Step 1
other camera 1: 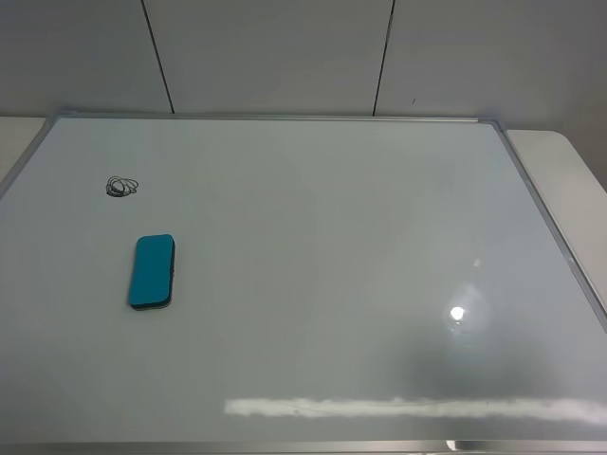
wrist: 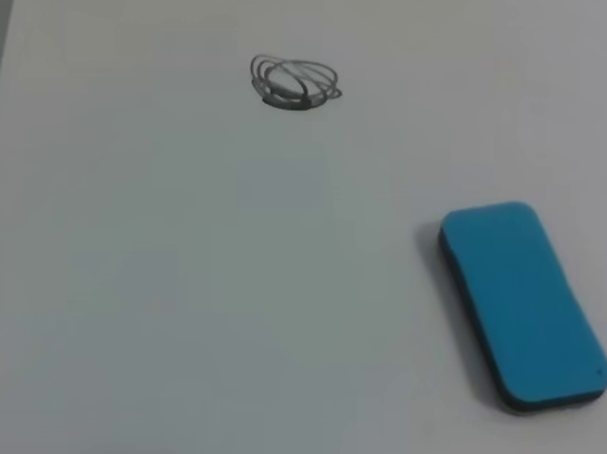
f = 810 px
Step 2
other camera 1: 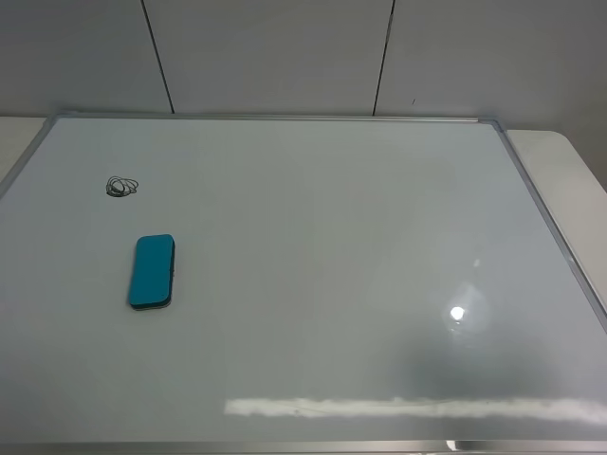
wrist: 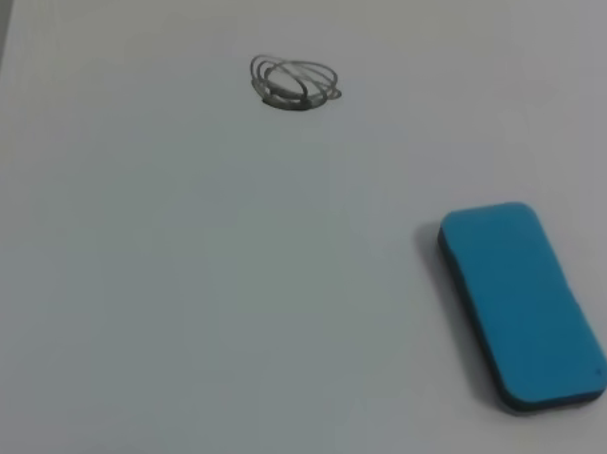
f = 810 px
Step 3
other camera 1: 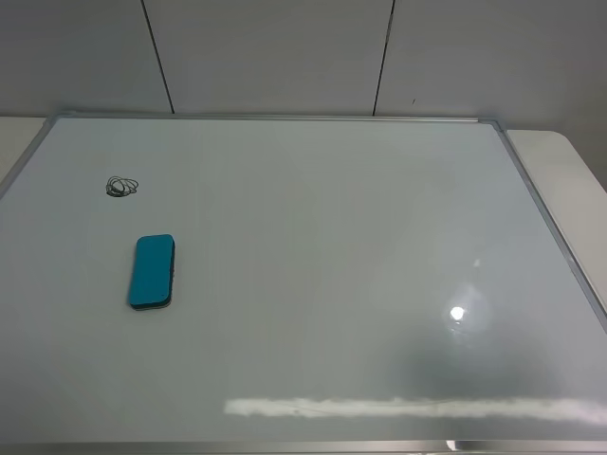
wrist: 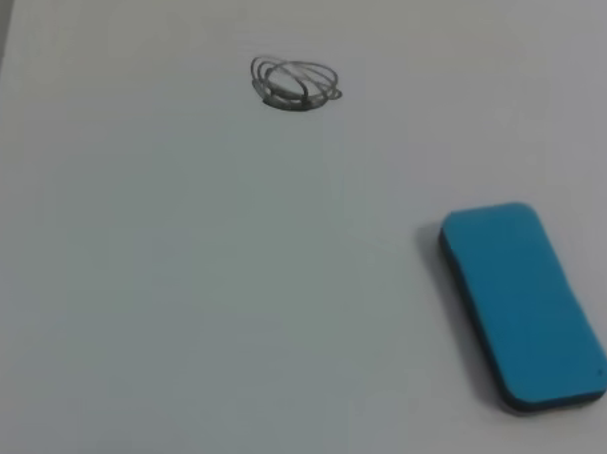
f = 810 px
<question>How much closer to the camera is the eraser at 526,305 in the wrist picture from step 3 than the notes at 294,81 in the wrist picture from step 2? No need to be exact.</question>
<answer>119 millimeters</answer>
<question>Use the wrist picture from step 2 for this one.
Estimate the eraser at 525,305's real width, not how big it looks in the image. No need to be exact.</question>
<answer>Roughly 58 millimeters</answer>
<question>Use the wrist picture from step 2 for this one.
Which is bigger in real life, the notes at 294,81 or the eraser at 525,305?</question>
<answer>The eraser</answer>
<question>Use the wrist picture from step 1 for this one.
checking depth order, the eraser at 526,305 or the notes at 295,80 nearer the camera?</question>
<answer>The eraser</answer>
